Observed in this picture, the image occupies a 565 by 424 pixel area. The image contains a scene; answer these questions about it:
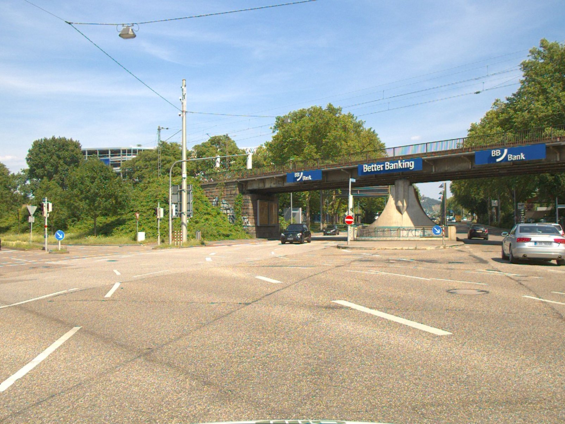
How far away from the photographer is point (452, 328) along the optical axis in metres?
7.25

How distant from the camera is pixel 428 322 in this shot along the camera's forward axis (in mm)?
7573

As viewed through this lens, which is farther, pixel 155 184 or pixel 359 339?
pixel 155 184

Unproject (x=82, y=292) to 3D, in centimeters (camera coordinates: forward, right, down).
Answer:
(1140, -404, 154)

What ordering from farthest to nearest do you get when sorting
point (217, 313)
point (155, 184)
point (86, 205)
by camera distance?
1. point (155, 184)
2. point (86, 205)
3. point (217, 313)

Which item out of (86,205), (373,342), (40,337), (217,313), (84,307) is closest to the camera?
(373,342)

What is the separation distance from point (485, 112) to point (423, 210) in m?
31.2

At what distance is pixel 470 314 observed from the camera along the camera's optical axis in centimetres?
813

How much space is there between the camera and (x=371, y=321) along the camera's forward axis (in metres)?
7.60

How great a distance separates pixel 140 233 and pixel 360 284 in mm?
47997

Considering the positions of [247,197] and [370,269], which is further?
[247,197]

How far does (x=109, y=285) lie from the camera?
12.5 meters

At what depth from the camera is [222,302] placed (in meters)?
9.45

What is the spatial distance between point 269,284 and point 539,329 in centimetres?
586

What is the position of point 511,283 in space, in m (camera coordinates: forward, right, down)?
(11.90, 4.73, 1.41)

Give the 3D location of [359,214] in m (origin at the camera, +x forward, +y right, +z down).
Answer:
(38.44, 5.16, 0.16)

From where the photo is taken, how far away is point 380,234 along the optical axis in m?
43.8

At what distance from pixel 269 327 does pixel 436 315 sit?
2.41 meters

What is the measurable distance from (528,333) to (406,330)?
4.67ft

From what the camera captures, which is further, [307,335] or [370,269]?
[370,269]

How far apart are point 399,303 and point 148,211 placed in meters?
58.6

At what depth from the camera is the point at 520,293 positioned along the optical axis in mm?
10224

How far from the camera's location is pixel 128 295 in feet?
34.9
